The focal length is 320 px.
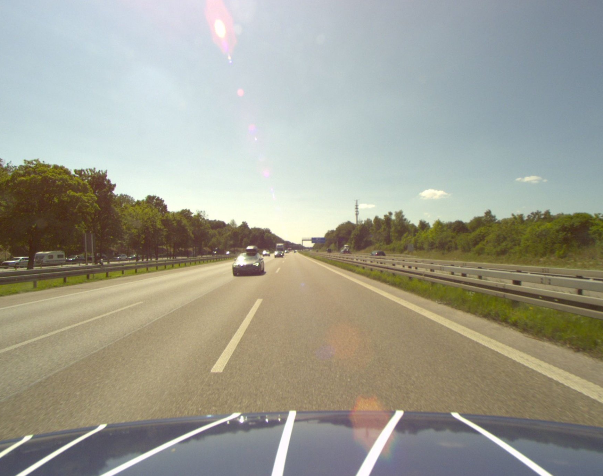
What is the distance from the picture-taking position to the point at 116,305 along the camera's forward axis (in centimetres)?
1011

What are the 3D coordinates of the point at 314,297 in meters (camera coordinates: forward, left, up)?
(10.78, -0.40, -2.06)

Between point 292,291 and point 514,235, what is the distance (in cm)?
4785

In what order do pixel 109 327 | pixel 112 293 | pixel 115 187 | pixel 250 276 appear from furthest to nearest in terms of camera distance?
pixel 115 187, pixel 250 276, pixel 112 293, pixel 109 327

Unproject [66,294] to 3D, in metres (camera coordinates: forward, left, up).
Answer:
(13.27, 10.17, -2.44)

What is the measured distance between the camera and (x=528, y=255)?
43.2 m

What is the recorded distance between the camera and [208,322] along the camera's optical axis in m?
7.29

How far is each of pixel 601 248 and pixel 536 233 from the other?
9.69 meters

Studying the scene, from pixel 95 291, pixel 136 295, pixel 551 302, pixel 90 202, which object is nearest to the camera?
pixel 551 302

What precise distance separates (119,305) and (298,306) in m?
6.08

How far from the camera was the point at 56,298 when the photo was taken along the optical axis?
39.4ft

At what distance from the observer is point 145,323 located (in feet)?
24.2

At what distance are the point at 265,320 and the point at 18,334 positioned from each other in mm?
5306

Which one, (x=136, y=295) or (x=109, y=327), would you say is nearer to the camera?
(x=109, y=327)

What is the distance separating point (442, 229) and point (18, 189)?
75.3 meters

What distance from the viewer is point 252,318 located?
766 centimetres

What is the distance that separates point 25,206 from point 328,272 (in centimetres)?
2768

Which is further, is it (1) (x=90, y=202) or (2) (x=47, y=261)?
(2) (x=47, y=261)

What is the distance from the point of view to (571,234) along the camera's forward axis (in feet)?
124

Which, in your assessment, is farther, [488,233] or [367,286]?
[488,233]

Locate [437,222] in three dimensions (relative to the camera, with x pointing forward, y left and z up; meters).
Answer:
(76.10, -31.97, 3.48)

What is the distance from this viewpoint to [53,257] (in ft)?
171

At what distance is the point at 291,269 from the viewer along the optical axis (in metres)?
25.7
